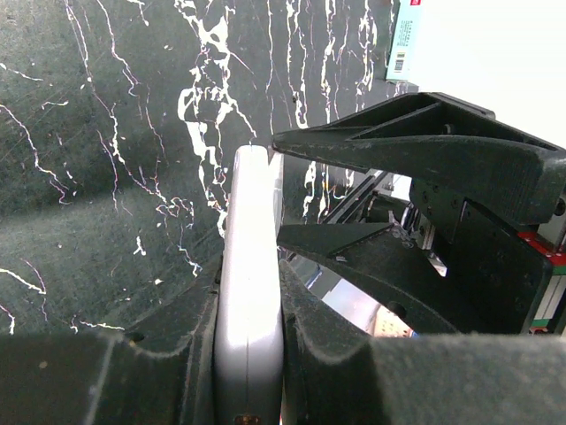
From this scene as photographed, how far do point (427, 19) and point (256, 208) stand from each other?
0.50m

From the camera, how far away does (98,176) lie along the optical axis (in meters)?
0.20

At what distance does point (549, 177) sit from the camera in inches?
4.47

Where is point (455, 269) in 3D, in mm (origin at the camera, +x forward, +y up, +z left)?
(180, -26, -78)

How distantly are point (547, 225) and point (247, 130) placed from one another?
0.726ft

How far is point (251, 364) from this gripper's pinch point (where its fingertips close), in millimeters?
67

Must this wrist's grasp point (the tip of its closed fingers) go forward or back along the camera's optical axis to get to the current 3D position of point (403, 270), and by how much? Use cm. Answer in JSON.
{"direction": "forward", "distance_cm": 4.0}

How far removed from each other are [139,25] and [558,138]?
716 mm

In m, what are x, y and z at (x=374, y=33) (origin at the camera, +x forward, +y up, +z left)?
(0.468, 0.215, -0.109)

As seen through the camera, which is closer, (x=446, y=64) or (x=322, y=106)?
(x=322, y=106)

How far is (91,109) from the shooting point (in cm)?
19.2

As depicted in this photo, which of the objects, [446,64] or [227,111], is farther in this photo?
[446,64]

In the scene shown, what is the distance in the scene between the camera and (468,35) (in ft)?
2.19

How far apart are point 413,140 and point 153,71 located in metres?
0.15

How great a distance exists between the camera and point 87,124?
0.630 ft

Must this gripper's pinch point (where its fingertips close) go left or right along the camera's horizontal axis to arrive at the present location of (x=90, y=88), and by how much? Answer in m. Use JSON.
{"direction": "left", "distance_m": 0.085}

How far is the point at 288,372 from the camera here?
91mm

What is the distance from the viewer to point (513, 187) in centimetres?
12.2

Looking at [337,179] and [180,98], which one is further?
[337,179]

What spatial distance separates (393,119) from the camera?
7.02 inches

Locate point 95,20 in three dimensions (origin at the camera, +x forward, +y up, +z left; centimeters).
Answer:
(18.2, 9.4, 9.3)

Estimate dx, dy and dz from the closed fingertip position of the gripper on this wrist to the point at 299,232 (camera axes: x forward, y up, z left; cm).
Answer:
(6.9, 0.8, -2.2)

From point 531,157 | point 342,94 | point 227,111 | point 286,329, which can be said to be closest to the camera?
point 286,329

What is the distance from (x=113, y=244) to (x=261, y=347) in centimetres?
17.2

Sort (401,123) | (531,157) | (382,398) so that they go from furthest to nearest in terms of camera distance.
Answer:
(401,123) → (531,157) → (382,398)

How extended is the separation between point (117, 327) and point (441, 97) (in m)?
0.23

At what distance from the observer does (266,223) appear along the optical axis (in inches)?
4.98
